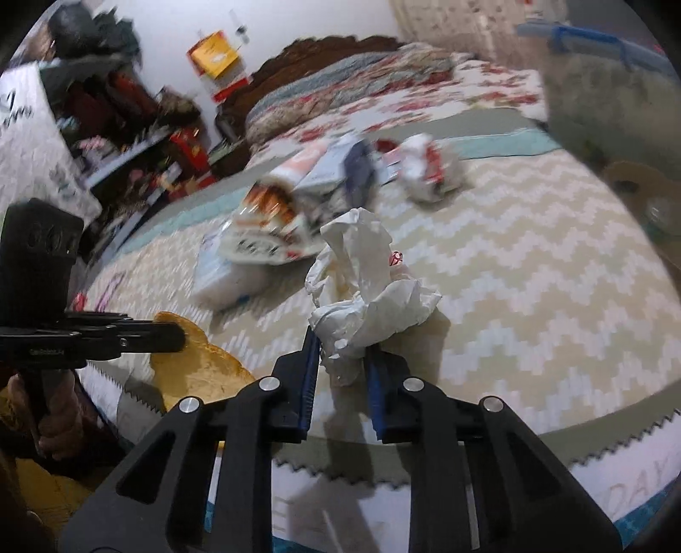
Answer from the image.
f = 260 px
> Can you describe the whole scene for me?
You have a crumpled white wrapper at your gripper's jaws, over a beige and white zigzag-patterned surface with a pile of other wrappers further back. On the left, a hand holds another black device, near a yellowish-orange item. Behind are a bed with a dark carved headboard and floral bedding, cluttered shelves, and a translucent bin with a blue handle.
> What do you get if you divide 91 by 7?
It's 13.
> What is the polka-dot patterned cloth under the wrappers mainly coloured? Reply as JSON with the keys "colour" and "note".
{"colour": "beige and white", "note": "The cloth has a zigzag pattern, not polka dots."}
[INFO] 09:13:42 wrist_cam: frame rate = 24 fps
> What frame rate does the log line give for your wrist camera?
The log gives a frame rate of 24 fps.
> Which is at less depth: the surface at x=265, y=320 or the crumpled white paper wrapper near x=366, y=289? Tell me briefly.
The crumpled white paper wrapper near x=366, y=289, it seems.
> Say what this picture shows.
A black gripper is holding a crumpled piece of white paper or wrapper above a zigzag-patterned cloth, with more wrappers behind it in a bedroom.
